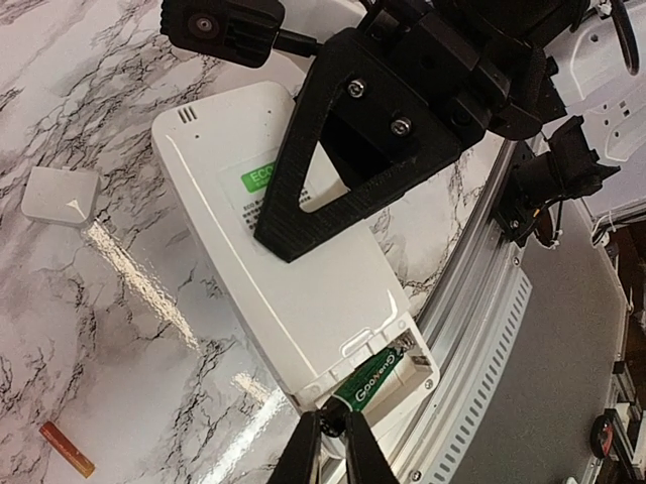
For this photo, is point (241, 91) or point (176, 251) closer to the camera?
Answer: Should be point (241, 91).
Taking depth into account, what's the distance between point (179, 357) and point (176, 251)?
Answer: Close to 7.1 cm.
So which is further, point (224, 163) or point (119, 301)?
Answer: Point (119, 301) is deeper.
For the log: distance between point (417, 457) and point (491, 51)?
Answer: About 31.5 cm apart.
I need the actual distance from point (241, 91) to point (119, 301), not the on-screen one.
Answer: Looks like 15.9 cm.
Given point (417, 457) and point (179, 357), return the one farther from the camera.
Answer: Point (417, 457) is the farther one.
